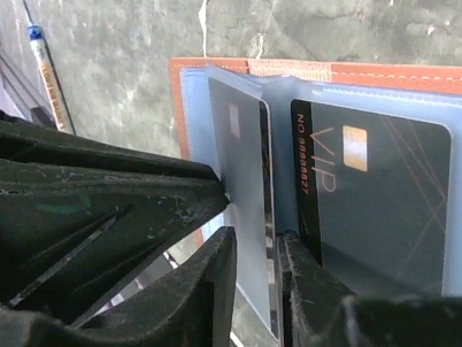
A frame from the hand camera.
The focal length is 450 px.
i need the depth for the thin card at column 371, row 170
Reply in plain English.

Around 110 mm.

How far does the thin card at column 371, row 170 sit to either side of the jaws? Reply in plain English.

It comes to 27 mm right.

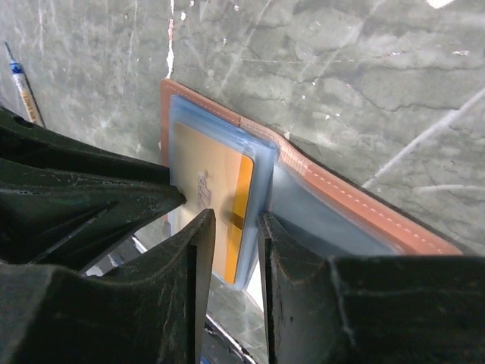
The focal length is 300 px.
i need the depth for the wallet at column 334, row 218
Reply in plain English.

Around 122 mm.

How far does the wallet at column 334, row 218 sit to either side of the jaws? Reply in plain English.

It comes to 39 mm right.

